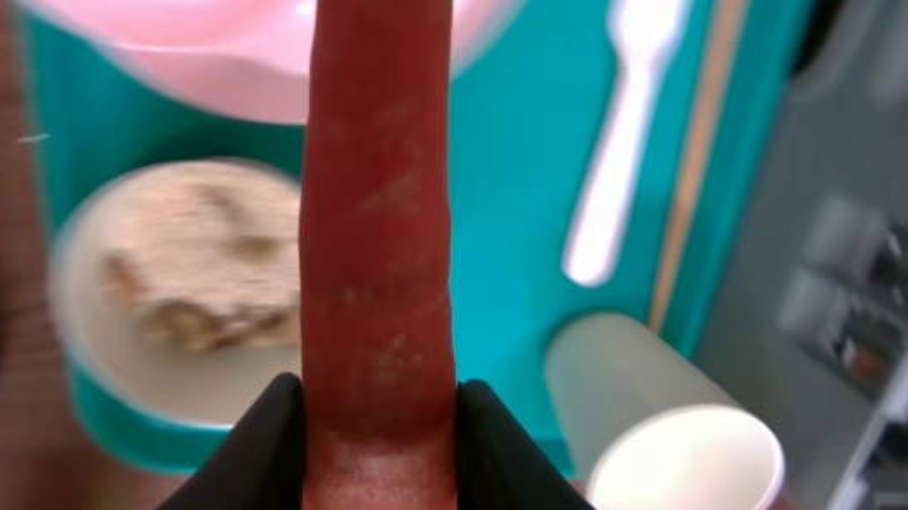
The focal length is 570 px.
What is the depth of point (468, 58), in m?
0.236
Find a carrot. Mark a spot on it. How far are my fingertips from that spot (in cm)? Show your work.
Where the fingertips would meet: at (375, 403), depth ≈ 9.5 cm
Carrot: at (376, 317), depth ≈ 7.9 cm
Ahead = object depth − fingertip depth = 7.9 − 9.5 = -1.6 cm
Right of the fingertips ≈ 0.0 cm
Down from the fingertips ≈ -1.8 cm
Total distance = √(ahead² + right² + down²) = √((-1.6)² + 0.0² + (-1.8)²) = 2.4 cm
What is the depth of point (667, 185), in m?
0.261
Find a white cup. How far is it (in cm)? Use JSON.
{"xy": [679, 455], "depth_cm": 23.3}
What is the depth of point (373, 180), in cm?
7.9
